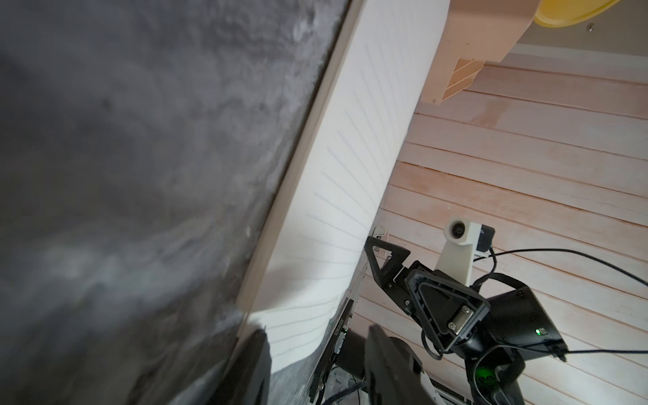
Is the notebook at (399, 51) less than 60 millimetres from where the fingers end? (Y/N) N
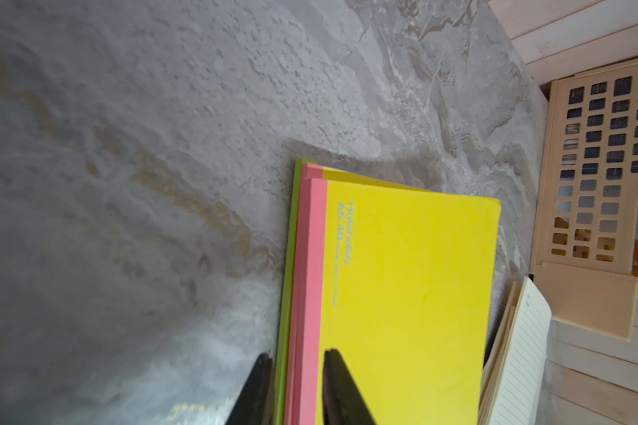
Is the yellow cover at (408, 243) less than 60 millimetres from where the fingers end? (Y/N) N
